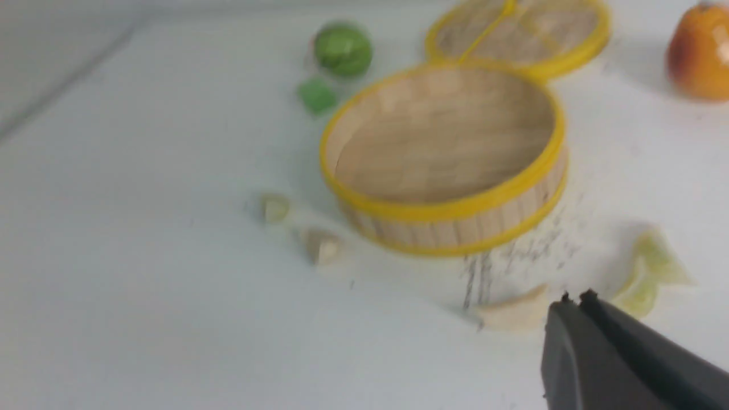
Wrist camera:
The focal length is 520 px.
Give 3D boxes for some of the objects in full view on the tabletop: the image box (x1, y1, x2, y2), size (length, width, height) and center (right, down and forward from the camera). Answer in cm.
1. round wooden bowl: [320, 62, 567, 256], [21.2, 21.0, 6.5], [6.9, -4.9, 48.8] cm

